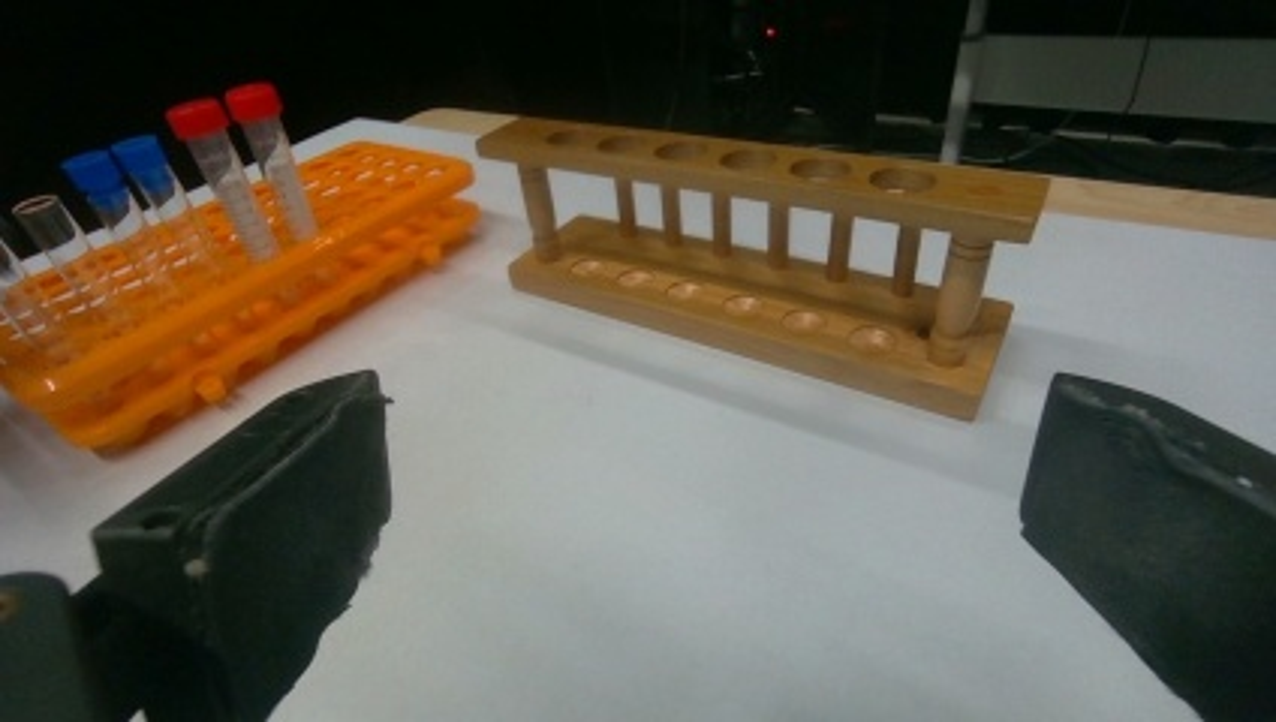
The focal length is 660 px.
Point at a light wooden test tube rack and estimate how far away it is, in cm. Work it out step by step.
Position in the image: (883, 335)
Edges: (737, 352), (765, 146)
Span in the image = sqrt((765 - 737)^2 + (352 - 146)^2) = 208 px
Real span ≈ 8.9 cm
Depth = focal length * real span / span in the image = 660 * 8.9 / 208 = 28.2 cm
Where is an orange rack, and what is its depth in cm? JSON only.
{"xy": [151, 371], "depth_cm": 29.5}
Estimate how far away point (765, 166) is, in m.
0.262
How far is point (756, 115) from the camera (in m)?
1.976
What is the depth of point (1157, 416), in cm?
6.7
